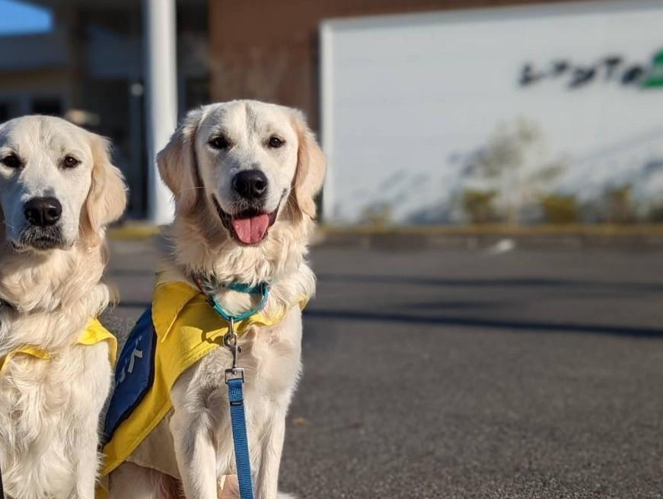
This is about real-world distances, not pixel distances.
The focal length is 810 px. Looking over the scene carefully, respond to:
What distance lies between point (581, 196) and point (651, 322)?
11494 mm

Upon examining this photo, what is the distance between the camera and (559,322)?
763 centimetres

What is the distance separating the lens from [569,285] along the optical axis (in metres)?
10.1

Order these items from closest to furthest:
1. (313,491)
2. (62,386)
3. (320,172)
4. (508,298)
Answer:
(62,386)
(320,172)
(313,491)
(508,298)

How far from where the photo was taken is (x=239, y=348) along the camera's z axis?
2.76 m

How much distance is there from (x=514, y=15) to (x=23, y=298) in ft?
58.5

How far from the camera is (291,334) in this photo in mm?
2861

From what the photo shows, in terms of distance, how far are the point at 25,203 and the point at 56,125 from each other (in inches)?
14.1

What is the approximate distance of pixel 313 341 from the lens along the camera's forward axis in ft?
23.3

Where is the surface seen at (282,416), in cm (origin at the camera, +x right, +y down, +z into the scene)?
(-17, 59, 286)

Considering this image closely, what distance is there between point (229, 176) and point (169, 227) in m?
0.34

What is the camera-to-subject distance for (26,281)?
2614mm

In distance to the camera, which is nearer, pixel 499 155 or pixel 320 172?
pixel 320 172

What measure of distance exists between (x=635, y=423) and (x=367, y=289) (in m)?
5.68

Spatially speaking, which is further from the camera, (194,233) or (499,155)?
(499,155)

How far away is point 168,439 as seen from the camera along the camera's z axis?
2.85 meters

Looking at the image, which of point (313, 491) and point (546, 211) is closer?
point (313, 491)

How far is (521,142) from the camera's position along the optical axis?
1869 cm

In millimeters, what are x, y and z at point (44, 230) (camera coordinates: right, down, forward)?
(-911, -59, 2534)

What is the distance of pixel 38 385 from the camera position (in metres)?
2.51

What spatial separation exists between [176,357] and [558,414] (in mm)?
2945

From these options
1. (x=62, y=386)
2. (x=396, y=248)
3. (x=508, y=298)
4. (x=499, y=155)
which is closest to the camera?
(x=62, y=386)

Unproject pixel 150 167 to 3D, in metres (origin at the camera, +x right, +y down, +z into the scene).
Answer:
(-4.05, -1.83, 17.96)
